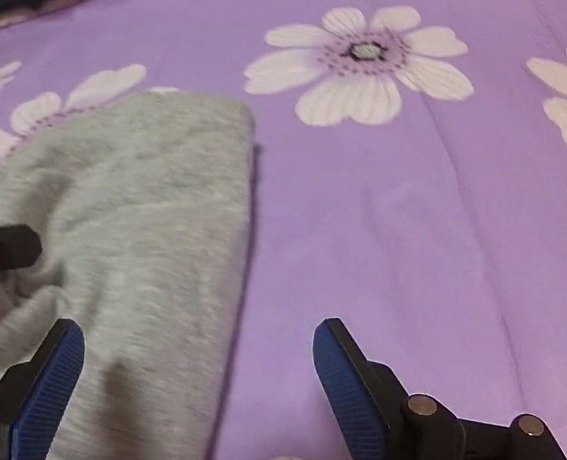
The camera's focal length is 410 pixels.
Which has the larger depth value, the surface at [323, 339] or the surface at [211, 128]? -> The surface at [211, 128]
Order the purple flowered bedspread at [433, 197] and the surface at [265, 8] by distance to the camera: which is closest? -> The purple flowered bedspread at [433, 197]
What is the depth value of the surface at [241, 129]? In mm, please. Roughly is fine. -> 247 mm
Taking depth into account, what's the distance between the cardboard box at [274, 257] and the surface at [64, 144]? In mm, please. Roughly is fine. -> No cardboard box in this image
Where in the image do you see a grey garment, and how far from the camera (in mm)? -> [132, 243], 189 mm
